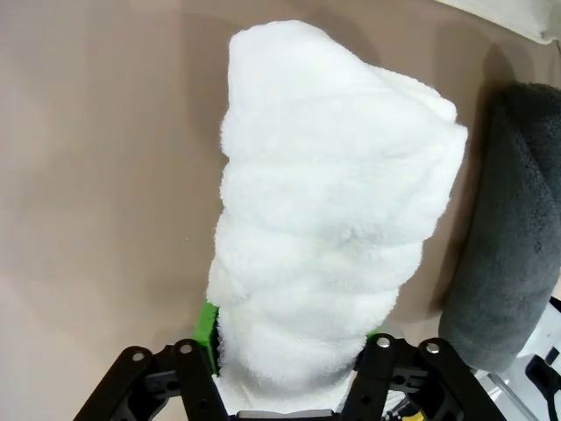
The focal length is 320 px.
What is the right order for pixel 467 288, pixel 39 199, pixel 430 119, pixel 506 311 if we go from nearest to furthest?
pixel 430 119 → pixel 39 199 → pixel 506 311 → pixel 467 288

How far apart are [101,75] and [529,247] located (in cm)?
25.0

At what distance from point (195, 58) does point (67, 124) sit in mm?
66

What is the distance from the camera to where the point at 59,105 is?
0.374 ft

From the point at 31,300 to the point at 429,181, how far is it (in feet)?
0.684

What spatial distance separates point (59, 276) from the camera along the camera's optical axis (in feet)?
0.475

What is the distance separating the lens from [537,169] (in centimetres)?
14.0

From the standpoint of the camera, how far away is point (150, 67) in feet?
0.399

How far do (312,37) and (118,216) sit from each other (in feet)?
0.397

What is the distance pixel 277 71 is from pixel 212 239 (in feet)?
0.344

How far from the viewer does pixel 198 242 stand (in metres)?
0.161

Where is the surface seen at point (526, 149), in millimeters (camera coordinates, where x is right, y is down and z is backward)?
(144, -39, -143)

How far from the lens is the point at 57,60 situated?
10.6cm

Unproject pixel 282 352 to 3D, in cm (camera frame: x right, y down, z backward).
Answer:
(0.1, 4.6, -10.0)

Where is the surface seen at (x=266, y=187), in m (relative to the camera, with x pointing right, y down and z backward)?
(-0.003, -0.007, -0.083)

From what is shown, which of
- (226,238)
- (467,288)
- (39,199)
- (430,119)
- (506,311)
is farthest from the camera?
(467,288)

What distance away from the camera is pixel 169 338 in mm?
180

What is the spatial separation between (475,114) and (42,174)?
25.8 centimetres

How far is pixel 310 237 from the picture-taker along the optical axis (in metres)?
0.086

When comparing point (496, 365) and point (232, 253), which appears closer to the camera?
point (232, 253)

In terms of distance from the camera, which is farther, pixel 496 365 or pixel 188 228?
pixel 496 365

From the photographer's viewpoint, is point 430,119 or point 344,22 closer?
point 430,119

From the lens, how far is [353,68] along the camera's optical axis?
0.241ft
